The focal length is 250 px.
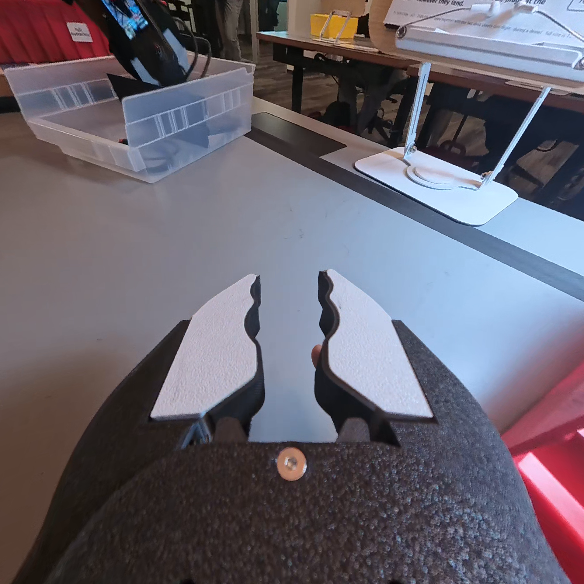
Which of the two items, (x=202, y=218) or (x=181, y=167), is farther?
(x=181, y=167)

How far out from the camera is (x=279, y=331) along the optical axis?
0.210 m

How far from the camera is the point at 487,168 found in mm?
1684

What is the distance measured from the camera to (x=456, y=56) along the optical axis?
0.280m

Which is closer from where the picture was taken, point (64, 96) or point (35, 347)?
point (35, 347)

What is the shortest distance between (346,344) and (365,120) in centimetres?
245.5

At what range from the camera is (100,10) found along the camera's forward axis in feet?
1.063

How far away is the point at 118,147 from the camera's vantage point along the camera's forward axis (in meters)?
0.304

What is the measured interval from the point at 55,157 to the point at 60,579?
55.3cm

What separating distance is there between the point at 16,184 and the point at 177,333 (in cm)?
44.5

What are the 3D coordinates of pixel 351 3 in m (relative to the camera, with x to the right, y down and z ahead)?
(0.358, -1.745, 1.481)

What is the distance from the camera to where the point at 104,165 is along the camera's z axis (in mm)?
366

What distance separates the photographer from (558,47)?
0.222m

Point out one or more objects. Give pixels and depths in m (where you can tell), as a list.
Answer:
- clear plastic bin [177,120]
- grey table [158,252]: 0.264 m
- white stand [436,180]: 0.387 m
- red bin [553,442]

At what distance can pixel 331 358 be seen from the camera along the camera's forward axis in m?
0.077

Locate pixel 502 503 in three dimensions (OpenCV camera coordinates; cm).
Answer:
(4.1, 4.1, 4.7)

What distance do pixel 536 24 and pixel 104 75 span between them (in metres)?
0.585

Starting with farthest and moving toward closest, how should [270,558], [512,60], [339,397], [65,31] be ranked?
[65,31], [512,60], [339,397], [270,558]
